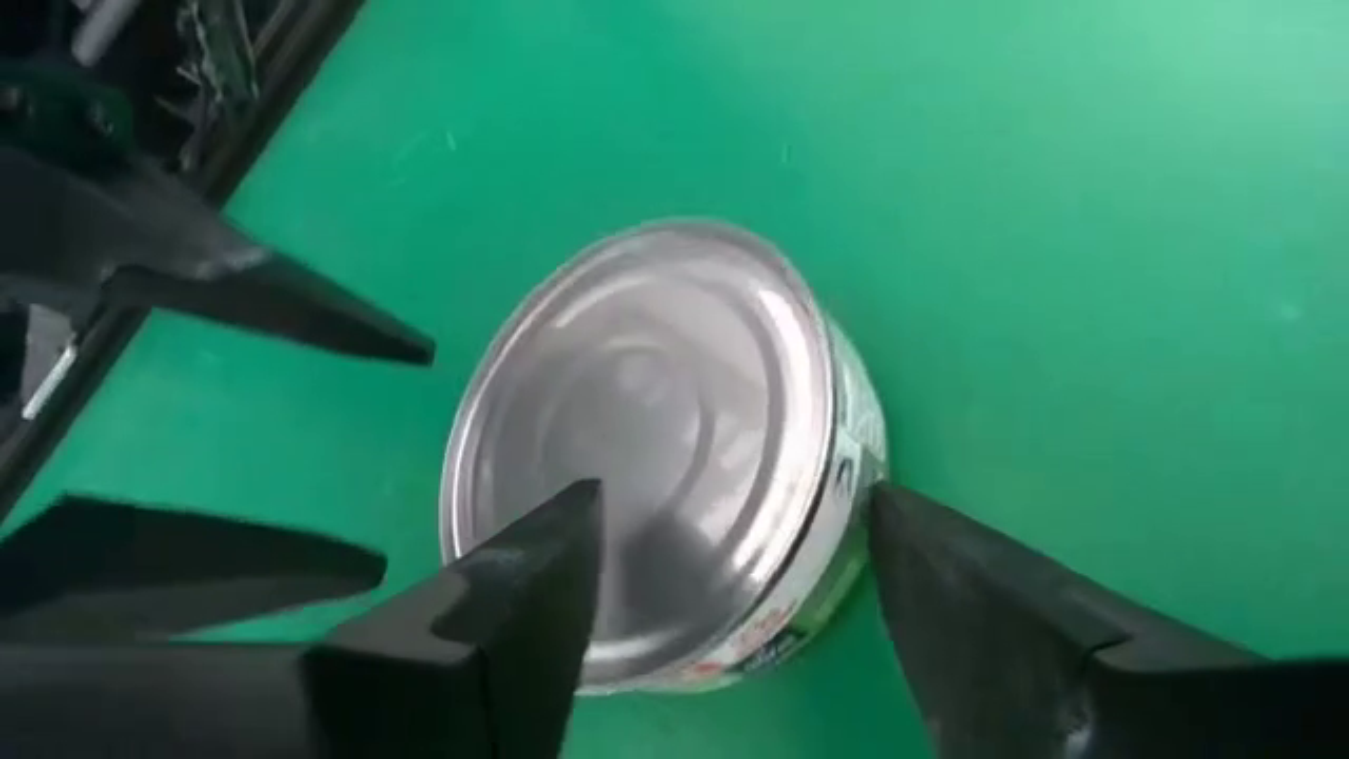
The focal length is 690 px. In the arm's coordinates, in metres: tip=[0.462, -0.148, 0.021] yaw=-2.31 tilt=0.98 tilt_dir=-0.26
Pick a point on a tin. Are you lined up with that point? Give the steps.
Tin: at (631, 431)
Where the gripper would land if it went straight down: (743, 505)
Gap right in the image ≈ -0.016 m
Gap up in the image ≈ 0.013 m
Image right, in the arm's axes = (cos(yaw), sin(yaw)) = (cos(-2.31), sin(-2.31)) = (-0.674, -0.739)
Image up, in the arm's axes = (-sin(yaw), cos(yaw)) = (0.739, -0.674)
Move = gap right · image right + gap up · image up = -0.016 · (-0.674, -0.739) + 0.013 · (0.739, -0.674) = (0.020, 0.003) m
Goal = tip + move = (0.462, -0.148) + (0.020, 0.003) = (0.482, -0.145) m
Length of the move = √(0.020² + 0.003²) = 0.02022 m
Lined up (within 0.02 m)? 0.02022 ≥ 0.02, so no
